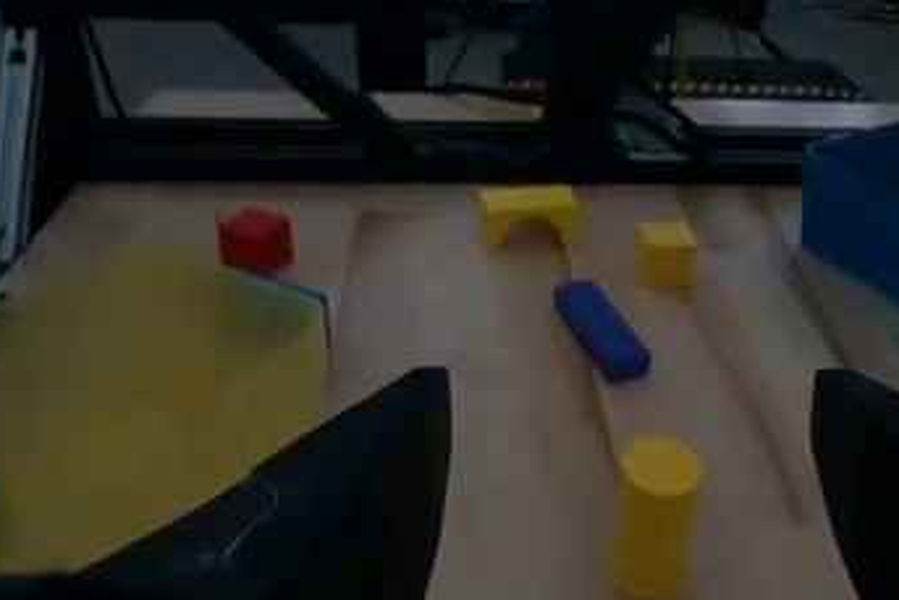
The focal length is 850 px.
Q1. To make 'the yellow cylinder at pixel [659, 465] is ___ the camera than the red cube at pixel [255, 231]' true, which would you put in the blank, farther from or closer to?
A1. Closer to.

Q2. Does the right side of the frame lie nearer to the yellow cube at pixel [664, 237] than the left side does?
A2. Yes.

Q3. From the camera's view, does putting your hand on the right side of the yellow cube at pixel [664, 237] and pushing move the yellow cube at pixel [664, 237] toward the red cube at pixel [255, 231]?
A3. Yes.

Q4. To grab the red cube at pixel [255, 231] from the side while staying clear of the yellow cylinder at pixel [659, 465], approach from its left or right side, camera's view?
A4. Left.

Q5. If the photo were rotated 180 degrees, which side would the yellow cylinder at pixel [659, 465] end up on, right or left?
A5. Left.

